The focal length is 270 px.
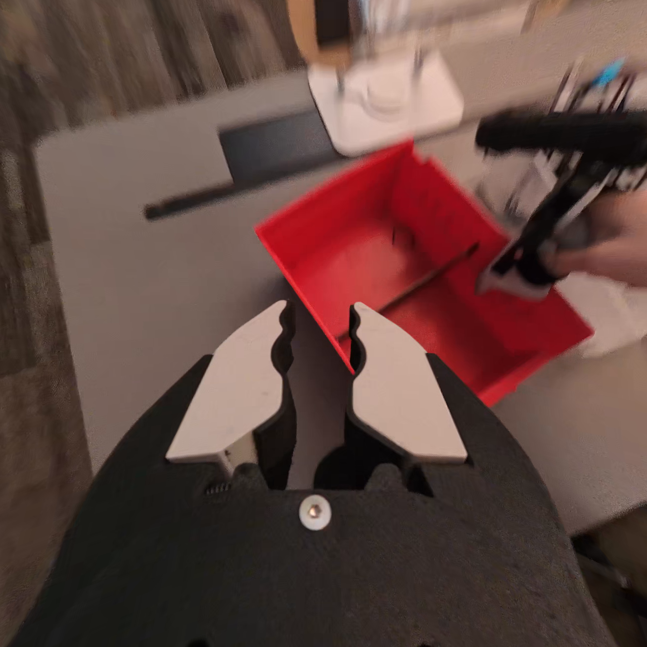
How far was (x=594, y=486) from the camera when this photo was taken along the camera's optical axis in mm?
347

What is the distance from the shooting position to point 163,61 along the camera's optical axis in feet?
4.355

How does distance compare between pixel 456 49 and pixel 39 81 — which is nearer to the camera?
pixel 456 49

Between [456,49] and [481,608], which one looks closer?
[481,608]

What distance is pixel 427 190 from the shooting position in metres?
0.330

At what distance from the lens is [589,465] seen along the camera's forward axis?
1.156ft

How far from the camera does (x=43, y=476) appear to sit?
0.988m

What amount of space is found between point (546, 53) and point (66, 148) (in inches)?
31.77

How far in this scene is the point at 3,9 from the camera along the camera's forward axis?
1.369 meters

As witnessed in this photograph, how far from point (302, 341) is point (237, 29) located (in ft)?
6.077

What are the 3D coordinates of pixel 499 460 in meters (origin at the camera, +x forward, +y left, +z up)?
(0.062, -0.040, -0.031)

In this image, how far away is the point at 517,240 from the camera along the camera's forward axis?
0.796 ft

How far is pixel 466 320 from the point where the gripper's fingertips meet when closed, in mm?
294

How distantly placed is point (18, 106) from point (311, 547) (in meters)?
2.153

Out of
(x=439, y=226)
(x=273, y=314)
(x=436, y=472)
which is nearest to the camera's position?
(x=436, y=472)

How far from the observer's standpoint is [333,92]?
17.34 inches

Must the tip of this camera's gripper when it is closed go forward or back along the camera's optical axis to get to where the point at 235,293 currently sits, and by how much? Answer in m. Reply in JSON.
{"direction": "forward", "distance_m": 0.237}

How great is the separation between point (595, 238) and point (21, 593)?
173.2 cm

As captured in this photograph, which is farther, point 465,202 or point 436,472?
point 465,202

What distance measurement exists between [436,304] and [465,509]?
34.7 centimetres

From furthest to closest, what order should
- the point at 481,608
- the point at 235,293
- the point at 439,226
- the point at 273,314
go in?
the point at 235,293 → the point at 439,226 → the point at 273,314 → the point at 481,608

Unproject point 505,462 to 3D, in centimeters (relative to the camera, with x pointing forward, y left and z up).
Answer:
(6.1, -4.1, -3.2)

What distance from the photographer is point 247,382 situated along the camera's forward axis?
0.083 metres

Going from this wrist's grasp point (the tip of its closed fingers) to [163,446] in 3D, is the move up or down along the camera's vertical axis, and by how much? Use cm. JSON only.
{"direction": "down", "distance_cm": 3.9}

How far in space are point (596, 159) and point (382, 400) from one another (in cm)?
25.7

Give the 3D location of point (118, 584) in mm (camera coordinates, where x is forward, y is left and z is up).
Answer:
(42, 32, -40)

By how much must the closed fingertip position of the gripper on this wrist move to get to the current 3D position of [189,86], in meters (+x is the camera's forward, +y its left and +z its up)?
(1.162, 0.642, 1.132)
